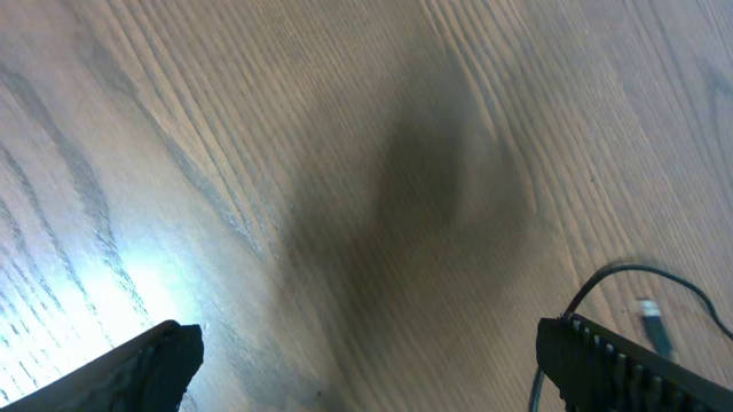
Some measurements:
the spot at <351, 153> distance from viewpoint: 9 inches
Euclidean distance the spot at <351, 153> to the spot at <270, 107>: 2 inches
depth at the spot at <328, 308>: 9 inches
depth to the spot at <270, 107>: 9 inches
